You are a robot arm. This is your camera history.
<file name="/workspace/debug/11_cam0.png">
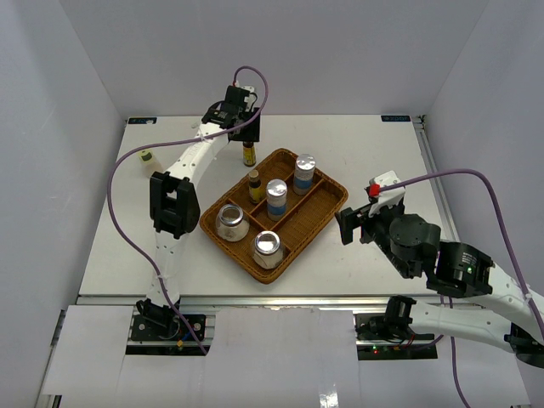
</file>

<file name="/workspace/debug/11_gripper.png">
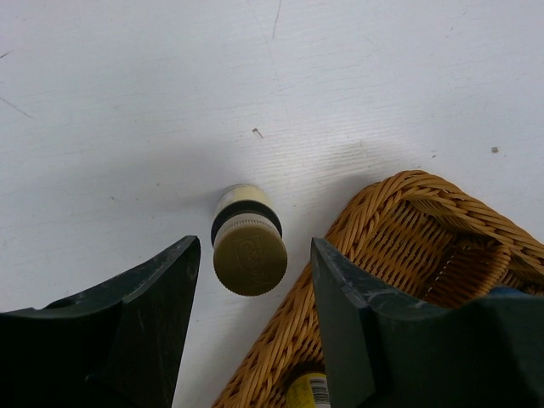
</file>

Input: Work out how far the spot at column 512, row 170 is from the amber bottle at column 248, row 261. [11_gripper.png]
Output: 0.283 m.
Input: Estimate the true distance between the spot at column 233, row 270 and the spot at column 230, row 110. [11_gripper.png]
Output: 0.174 m.
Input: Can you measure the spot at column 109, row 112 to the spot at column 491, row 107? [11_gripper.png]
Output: 0.316 m.
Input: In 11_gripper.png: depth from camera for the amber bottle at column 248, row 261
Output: 0.124 m.
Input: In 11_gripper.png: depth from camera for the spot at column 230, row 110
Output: 0.266 m.
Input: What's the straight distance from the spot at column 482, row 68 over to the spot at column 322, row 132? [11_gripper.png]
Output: 0.148 m.
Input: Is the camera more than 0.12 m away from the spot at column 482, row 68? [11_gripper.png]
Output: Yes.
